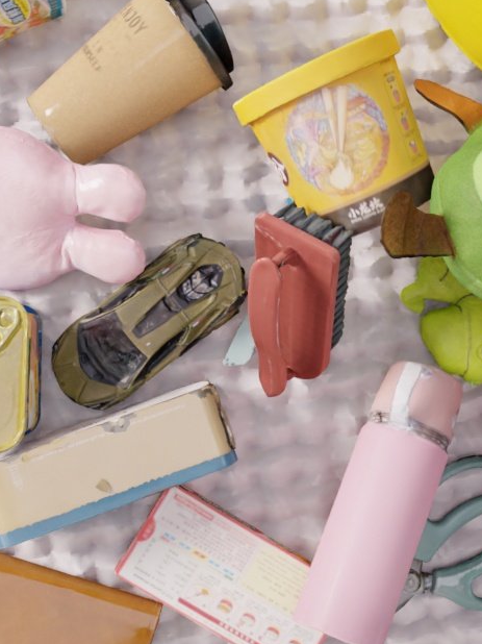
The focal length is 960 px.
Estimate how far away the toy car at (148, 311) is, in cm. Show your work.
Edge pixels: (60, 388), (236, 255)
Actual size across the line of sight ≈ 15.9 cm
Size in pixels = √((236 − 60)² + (388 − 255)²) = 221 px
Depth = focal length × actual size / size in pixels = 960 × 15.9 / 221 = 69.1 cm
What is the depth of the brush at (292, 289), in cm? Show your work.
Edge pixels: (292, 204), (275, 396)
Actual size across the line of sight ≈ 13.2 cm
Size in pixels = √((292 − 275)² + (396 − 204)²) = 193 px
Depth = focal length × actual size / size in pixels = 960 × 13.2 / 193 = 65.7 cm
